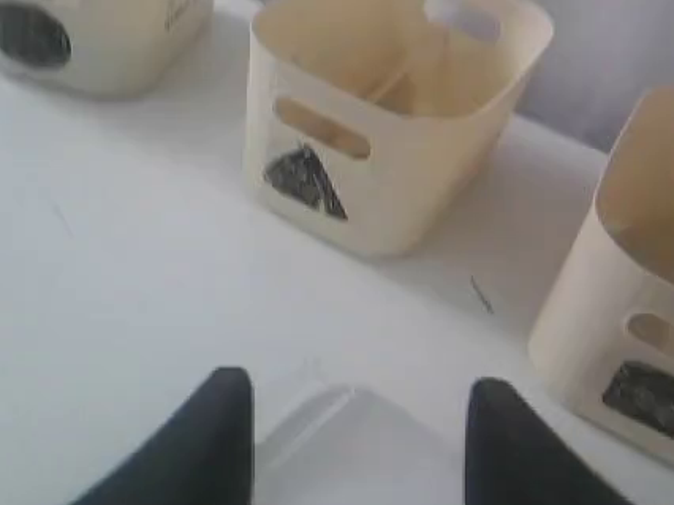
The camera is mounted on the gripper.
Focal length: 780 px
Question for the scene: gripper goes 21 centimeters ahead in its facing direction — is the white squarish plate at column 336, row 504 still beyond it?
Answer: yes
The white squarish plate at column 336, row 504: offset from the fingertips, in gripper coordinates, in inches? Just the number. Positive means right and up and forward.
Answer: (-0.5, -9.3, 10.3)
